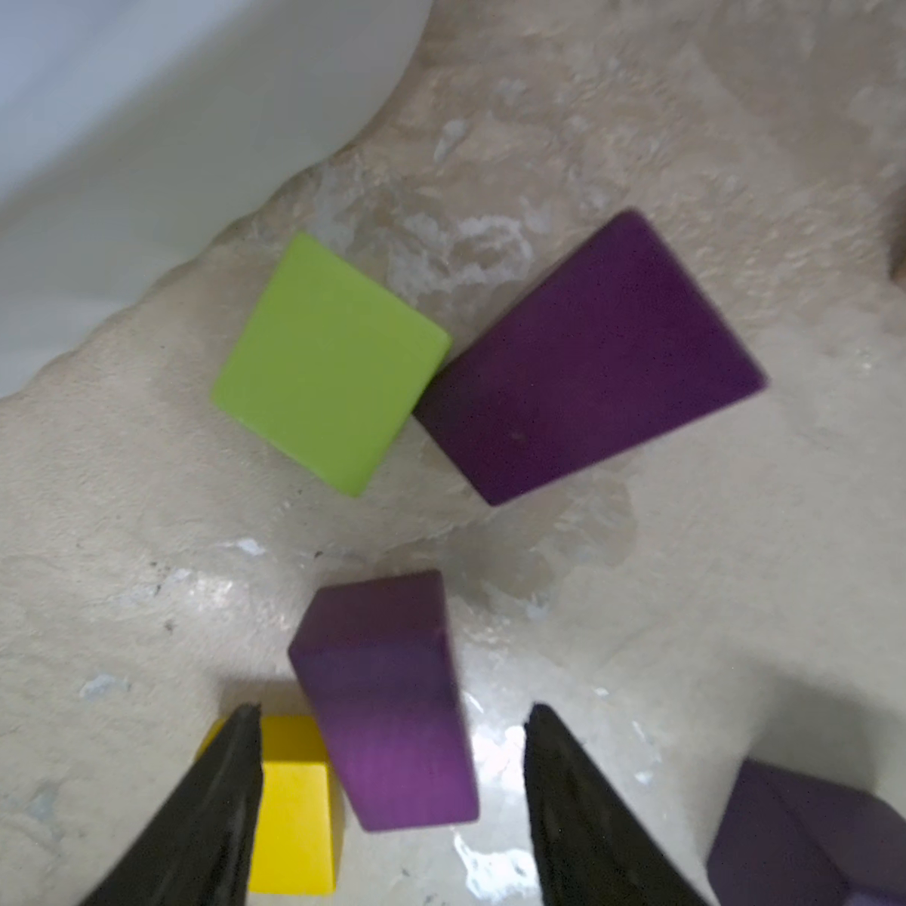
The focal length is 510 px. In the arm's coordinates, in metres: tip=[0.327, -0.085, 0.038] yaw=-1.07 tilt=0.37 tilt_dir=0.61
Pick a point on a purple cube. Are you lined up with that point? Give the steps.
Purple cube: pixel (371, 658)
Where the gripper would land: (396, 718)
Error right in the picture ≈ -0.005 m
Error up in the picture ≈ 0.013 m
Picture right, in the arm's axes = (cos(yaw), sin(yaw)) = (cos(-1.07), sin(-1.07)) = (0.480, -0.877)
Picture up, in the arm's axes = (-sin(yaw), cos(yaw)) = (0.877, 0.480)
Move = error right × picture right + error up × picture up = -0.005 × (0.480, -0.877) + 0.013 × (0.877, 0.480) = (0.009, 0.011) m
New position = tip + move = (0.327, -0.085) + (0.009, 0.011) = (0.336, -0.074) m
Distance to move = √(0.009² + 0.011²) = 0.014 m
Lined up (within 0.02 m)? 0.014 < 0.02, so yes
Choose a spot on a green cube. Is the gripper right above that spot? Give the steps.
Green cube: pixel (336, 356)
Where the gripper would land: (396, 718)
Error right in the picture ≈ -0.010 m
Error up in the picture ≈ 0.063 m
Picture right, in the arm's axes = (cos(yaw), sin(yaw)) = (cos(-1.07), sin(-1.07)) = (0.480, -0.877)
Picture up, in the arm's axes = (-sin(yaw), cos(yaw)) = (0.877, 0.480)
Move = error right × picture right + error up × picture up = -0.010 × (0.480, -0.877) + 0.063 × (0.877, 0.480) = (0.050, 0.039) m
New position = tip + move = (0.327, -0.085) + (0.050, 0.039) = (0.377, -0.046) m
Distance to move = √(0.050² + 0.039²) = 0.063 m
Lined up (within 0.02 m)? 0.063 ≥ 0.02, so no
